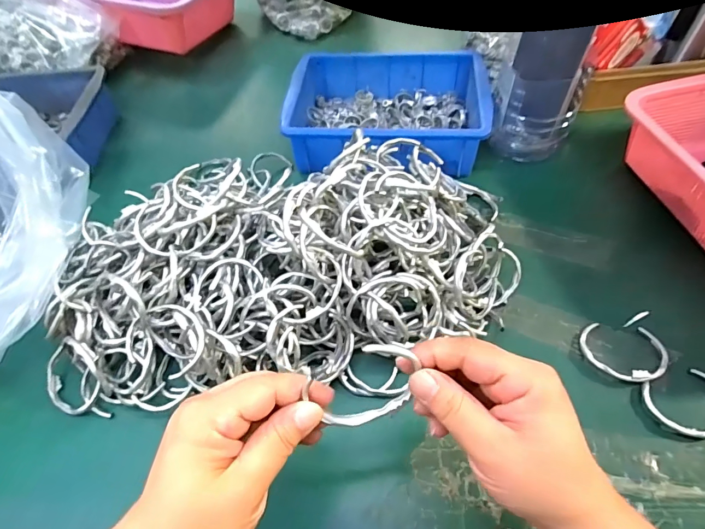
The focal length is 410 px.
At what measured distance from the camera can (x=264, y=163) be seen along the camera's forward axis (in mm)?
518

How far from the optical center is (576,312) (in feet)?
1.286

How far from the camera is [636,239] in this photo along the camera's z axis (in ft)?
1.429

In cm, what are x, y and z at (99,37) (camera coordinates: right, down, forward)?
(-39.6, -35.6, 63.6)

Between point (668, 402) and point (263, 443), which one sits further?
point (668, 402)

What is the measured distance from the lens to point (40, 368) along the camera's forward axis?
37.6cm

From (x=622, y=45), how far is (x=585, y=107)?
77 mm

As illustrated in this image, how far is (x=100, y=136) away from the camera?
564mm

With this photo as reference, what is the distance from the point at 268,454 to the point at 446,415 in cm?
9.2

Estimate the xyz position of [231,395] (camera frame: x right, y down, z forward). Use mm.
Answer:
(-61, 66, 206)

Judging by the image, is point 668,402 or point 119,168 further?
point 119,168

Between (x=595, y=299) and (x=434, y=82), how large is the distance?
0.357 meters

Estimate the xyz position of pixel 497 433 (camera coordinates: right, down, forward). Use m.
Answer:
(0.070, 0.082, 0.197)

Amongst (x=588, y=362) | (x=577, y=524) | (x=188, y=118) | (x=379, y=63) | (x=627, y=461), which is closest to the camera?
(x=577, y=524)

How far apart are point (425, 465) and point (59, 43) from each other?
76.0 cm

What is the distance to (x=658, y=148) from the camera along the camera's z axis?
424 millimetres

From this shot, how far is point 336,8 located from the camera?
0.719m

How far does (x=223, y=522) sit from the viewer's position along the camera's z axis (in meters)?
0.184

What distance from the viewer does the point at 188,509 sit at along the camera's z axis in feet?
0.590

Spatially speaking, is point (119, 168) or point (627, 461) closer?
point (627, 461)

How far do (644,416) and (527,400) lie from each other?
21.2 centimetres

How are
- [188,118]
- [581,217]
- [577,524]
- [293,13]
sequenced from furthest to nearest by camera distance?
[293,13], [188,118], [581,217], [577,524]

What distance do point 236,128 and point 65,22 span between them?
0.970 ft
